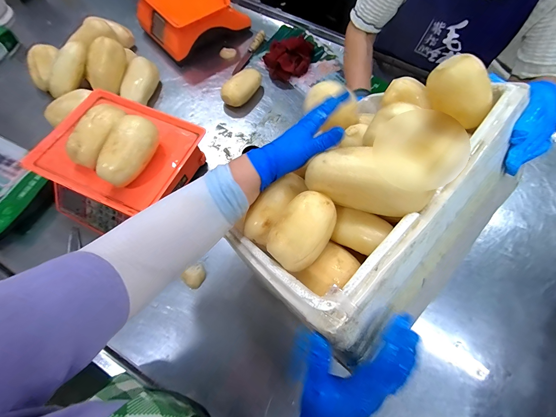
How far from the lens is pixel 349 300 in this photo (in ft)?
0.839

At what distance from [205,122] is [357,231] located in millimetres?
582

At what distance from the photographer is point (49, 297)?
0.685 feet

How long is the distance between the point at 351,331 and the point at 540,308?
591mm

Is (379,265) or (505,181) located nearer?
(379,265)

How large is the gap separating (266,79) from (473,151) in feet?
2.190

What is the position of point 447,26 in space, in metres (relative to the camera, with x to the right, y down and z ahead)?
(0.400, -0.430, 0.607)

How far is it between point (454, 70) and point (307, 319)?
1.323 ft

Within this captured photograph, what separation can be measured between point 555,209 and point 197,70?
3.628 feet

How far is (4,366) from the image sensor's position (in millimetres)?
172

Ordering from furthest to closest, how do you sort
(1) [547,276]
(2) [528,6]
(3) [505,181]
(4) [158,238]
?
(1) [547,276], (2) [528,6], (3) [505,181], (4) [158,238]

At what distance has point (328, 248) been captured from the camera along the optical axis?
348 mm

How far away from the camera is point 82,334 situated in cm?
22.2

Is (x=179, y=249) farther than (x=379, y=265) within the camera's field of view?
Yes

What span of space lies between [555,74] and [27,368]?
930 mm

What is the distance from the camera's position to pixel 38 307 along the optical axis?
0.658ft

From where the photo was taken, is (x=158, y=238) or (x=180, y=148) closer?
(x=158, y=238)

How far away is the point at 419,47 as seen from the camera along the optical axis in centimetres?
68.1

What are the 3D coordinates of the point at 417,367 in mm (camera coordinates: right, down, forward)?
(279, 318, 516)

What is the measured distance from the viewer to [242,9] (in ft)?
3.051

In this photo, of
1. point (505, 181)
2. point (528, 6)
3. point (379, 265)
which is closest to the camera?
point (379, 265)

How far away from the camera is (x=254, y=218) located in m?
0.367

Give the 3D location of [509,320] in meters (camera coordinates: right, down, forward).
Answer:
(0.499, 0.241, 0.553)
